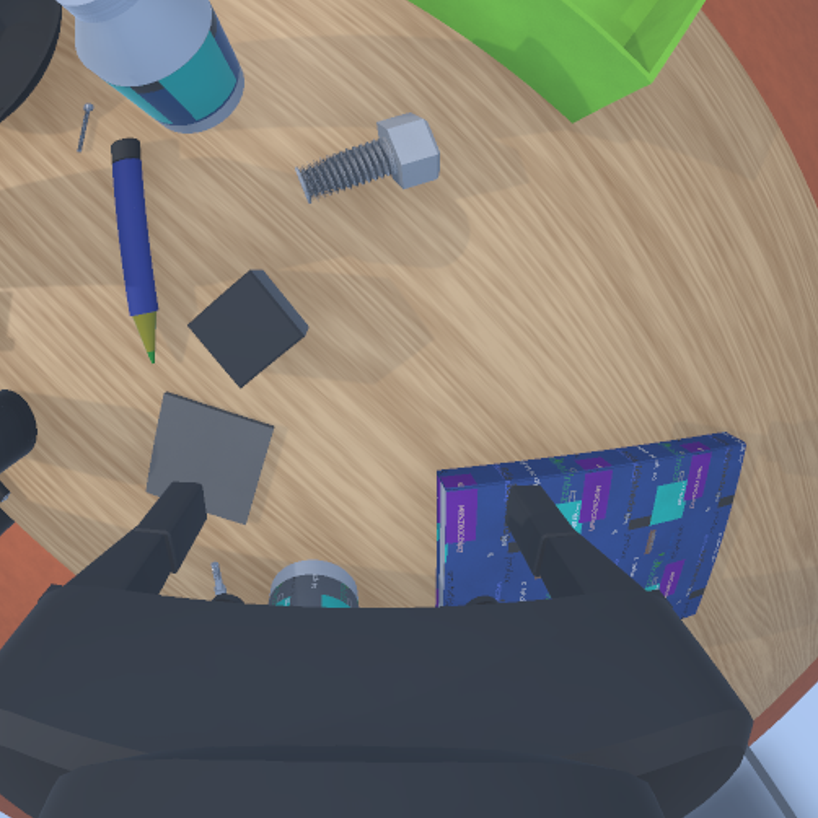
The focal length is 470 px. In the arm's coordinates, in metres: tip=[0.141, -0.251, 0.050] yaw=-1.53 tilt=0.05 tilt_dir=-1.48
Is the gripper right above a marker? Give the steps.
Marker: pixel (134, 240)
Spot straight below the gripper: (343, 379)
Gap right in the picture ≈ -0.104 m
Gap up in the picture ≈ 0.075 m
Picture right, in the arm's axes = (cos(yaw), sin(yaw)) = (cos(-1.53), sin(-1.53)) = (0.041, -0.999)
Picture up, in the arm's axes = (-sin(yaw), cos(yaw)) = (0.999, 0.041)
Move = gap right * picture right + gap up * picture up = -0.104 * (0.041, -0.999) + 0.075 * (0.999, 0.041) = (0.071, 0.107) m
New position = tip + move = (0.141, -0.251) + (0.071, 0.107) = (0.212, -0.144) m
Distance to move = sqrt(0.071^2 + 0.107^2) = 0.128 m
Lined up (within 0.02 m)? 0.128 >= 0.02, so no
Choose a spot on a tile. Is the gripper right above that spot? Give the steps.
Tile: pixel (209, 455)
Spot straight below the gripper: (343, 379)
Gap right in the picture ≈ -0.074 m
Gap up in the picture ≈ -0.041 m
Picture right, in the arm's axes = (cos(yaw), sin(yaw)) = (cos(-1.53), sin(-1.53)) = (0.041, -0.999)
Picture up, in the arm's axes = (-sin(yaw), cos(yaw)) = (0.999, 0.041)
Move = gap right * picture right + gap up * picture up = -0.074 * (0.041, -0.999) + (-0.041) * (0.999, 0.041) = (-0.044, 0.072) m
New position = tip + move = (0.141, -0.251) + (-0.044, 0.072) = (0.097, -0.179) m
Distance to move = sqrt((-0.044)^2 + 0.072^2) = 0.084 m
Lined up (within 0.02 m)? 0.084 >= 0.02, so no
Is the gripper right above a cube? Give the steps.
Cube: pixel (248, 326)
Spot straight below the gripper: (343, 379)
Gap right in the picture ≈ -0.042 m
Gap up in the picture ≈ 0.033 m
Picture right, in the arm's axes = (cos(yaw), sin(yaw)) = (cos(-1.53), sin(-1.53)) = (0.041, -0.999)
Picture up, in the arm's axes = (-sin(yaw), cos(yaw)) = (0.999, 0.041)
Move = gap right * picture right + gap up * picture up = -0.042 * (0.041, -0.999) + 0.033 * (0.999, 0.041) = (0.031, 0.043) m
New position = tip + move = (0.141, -0.251) + (0.031, 0.043) = (0.172, -0.208) m
Distance to move = sqrt(0.031^2 + 0.043^2) = 0.053 m
Lined up (within 0.02 m)? 0.053 >= 0.02, so no
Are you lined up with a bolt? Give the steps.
Bolt: pixel (390, 153)
Spot straight below the gripper: (343, 379)
Gap right in the picture ≈ 0.020 m
Gap up in the picture ≈ 0.110 m
Picture right, in the arm's axes = (cos(yaw), sin(yaw)) = (cos(-1.53), sin(-1.53)) = (0.041, -0.999)
Picture up, in the arm's axes = (-sin(yaw), cos(yaw)) = (0.999, 0.041)
Move = gap right * picture right + gap up * picture up = 0.020 * (0.041, -0.999) + 0.110 * (0.999, 0.041) = (0.111, -0.015) m
New position = tip + move = (0.141, -0.251) + (0.111, -0.015) = (0.252, -0.266) m
Distance to move = sqrt(0.111^2 + (-0.015)^2) = 0.112 m
Lined up (within 0.02 m)? 0.112 >= 0.02, so no
